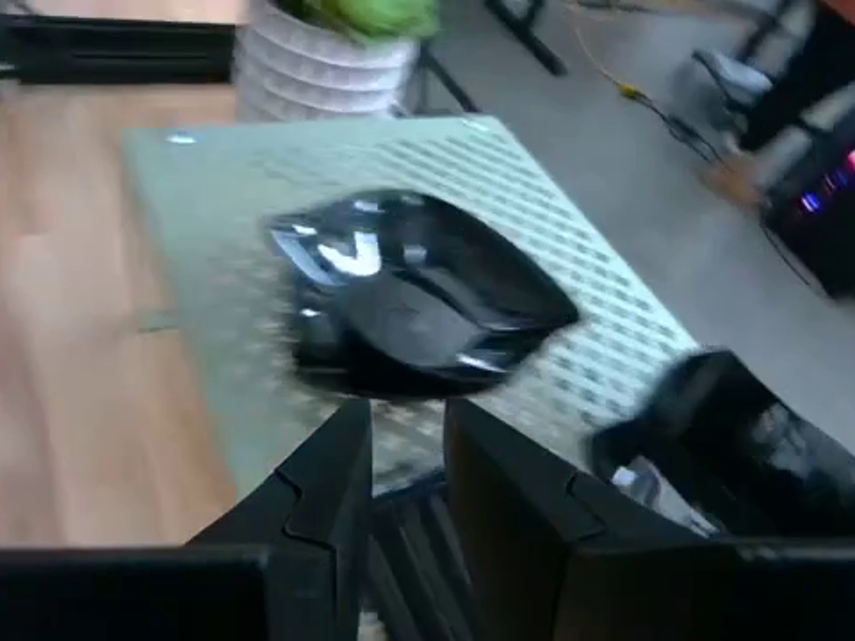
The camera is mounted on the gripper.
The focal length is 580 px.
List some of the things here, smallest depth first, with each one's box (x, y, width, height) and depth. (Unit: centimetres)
- black glossy bowl: [269, 191, 310, 208]; 19.9 cm
- white ribbed plant pot: [233, 0, 186, 121]; 40.3 cm

